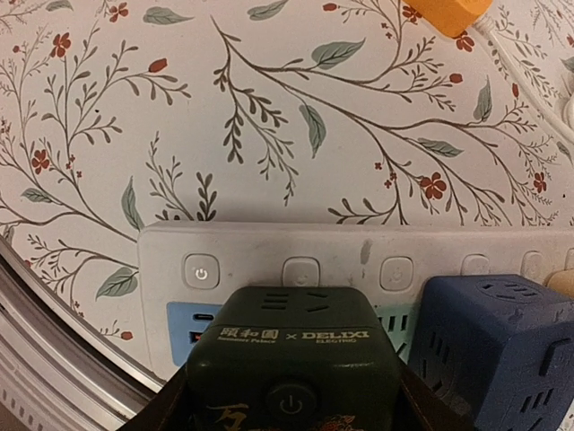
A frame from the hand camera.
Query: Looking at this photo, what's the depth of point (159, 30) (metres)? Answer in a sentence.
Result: I'd estimate 0.14 meters.
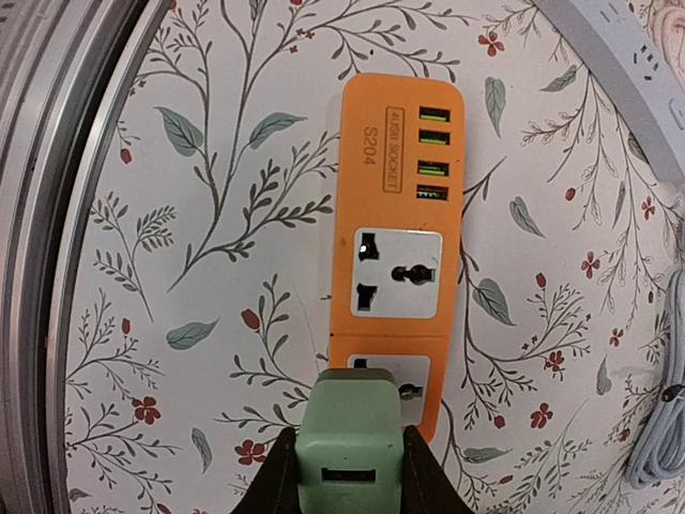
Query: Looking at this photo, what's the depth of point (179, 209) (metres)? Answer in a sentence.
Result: I'd estimate 0.16 meters.
